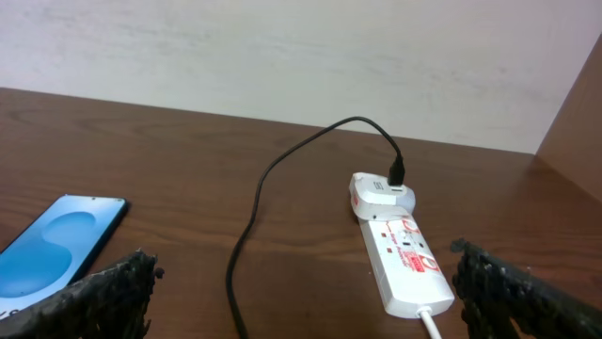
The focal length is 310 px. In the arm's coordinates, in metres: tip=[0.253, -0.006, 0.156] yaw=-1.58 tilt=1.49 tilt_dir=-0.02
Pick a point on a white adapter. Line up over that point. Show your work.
White adapter: at (417, 295)
Where the gripper would land: below the image
Gap right in the image ≈ 0.115 m
Gap up in the image ≈ 0.108 m
Image right, in the arm's axes = (cos(yaw), sin(yaw)) = (cos(-1.58), sin(-1.58)) = (-0.009, -1.000)
Image up, in the arm's axes = (-sin(yaw), cos(yaw)) = (1.000, -0.009)
Move = gap right × image right + gap up × image up = 0.115 × (-0.009, -1.000) + 0.108 × (1.000, -0.009) = (0.107, -0.116) m
Target = tip + move = (0.253, -0.006) + (0.107, -0.116) = (0.360, -0.122) m
Distance to move = √(0.107² + (-0.116)²) = 0.158 m
Already lined up (within 0.02 m)? 0.158 ≥ 0.02, so no
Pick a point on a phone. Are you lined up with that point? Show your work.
Phone: at (47, 258)
Where the gripper would land: below the image
Gap right in the image ≈ -0.205 m
Gap up in the image ≈ 0.124 m
Image right, in the arm's axes = (cos(yaw), sin(yaw)) = (cos(-1.58), sin(-1.58)) = (-0.009, -1.000)
Image up, in the arm's axes = (-sin(yaw), cos(yaw)) = (1.000, -0.009)
Move = gap right × image right + gap up × image up = -0.205 × (-0.009, -1.000) + 0.124 × (1.000, -0.009) = (0.126, 0.204) m
Target = tip + move = (0.253, -0.006) + (0.126, 0.204) = (0.379, 0.198) m
Distance to move = √(0.126² + 0.204²) = 0.240 m
Lined up (within 0.02 m)? 0.240 ≥ 0.02, so no
